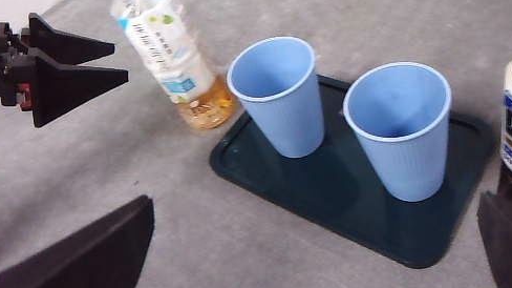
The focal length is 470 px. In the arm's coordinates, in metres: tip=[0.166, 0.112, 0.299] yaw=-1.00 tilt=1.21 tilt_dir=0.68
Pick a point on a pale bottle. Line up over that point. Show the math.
Pale bottle: at (167, 44)
Spot straight below the gripper: below the image
Error right in the image ≈ -0.182 m
Error up in the image ≈ 0.292 m
Image right, in the arm's axes = (cos(yaw), sin(yaw)) = (cos(-1.00), sin(-1.00)) = (0.540, -0.841)
Image up, in the arm's axes = (-sin(yaw), cos(yaw)) = (0.841, 0.540)
Move = error right × image right + error up × image up = -0.182 × (0.540, -0.841) + 0.292 × (0.841, 0.540) = (0.147, 0.311) m
Goal = tip + move = (0.166, 0.112) + (0.147, 0.311) = (0.313, 0.423) m
Distance to move = √(0.147² + 0.311²) = 0.344 m
Lined up before moving (within 0.02 m)? 0.344 ≥ 0.02, so no
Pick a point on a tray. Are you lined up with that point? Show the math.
Tray: at (340, 196)
Spot straight below the gripper: below the image
Error right in the image ≈ -0.054 m
Error up in the image ≈ 0.192 m
Image right, in the arm's axes = (cos(yaw), sin(yaw)) = (cos(-1.00), sin(-1.00)) = (0.540, -0.841)
Image up, in the arm's axes = (-sin(yaw), cos(yaw)) = (0.841, 0.540)
Move = error right × image right + error up × image up = -0.054 × (0.540, -0.841) + 0.192 × (0.841, 0.540) = (0.132, 0.149) m
Goal = tip + move = (0.166, 0.112) + (0.132, 0.149) = (0.298, 0.261) m
Distance to move = √(0.132² + 0.149²) = 0.199 m
Lined up (within 0.02 m)? 0.199 ≥ 0.02, so no
